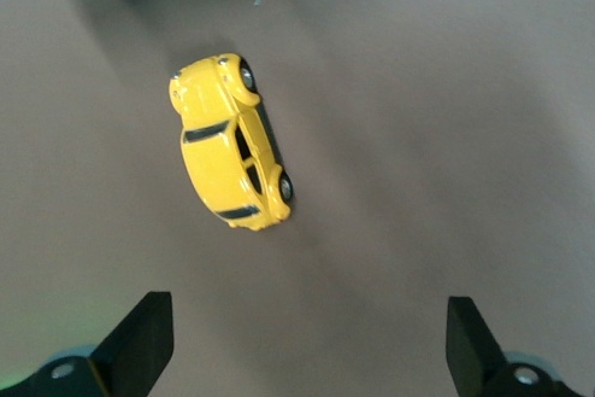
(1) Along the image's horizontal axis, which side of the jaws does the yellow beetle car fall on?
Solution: left
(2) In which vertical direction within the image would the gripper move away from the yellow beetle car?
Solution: down
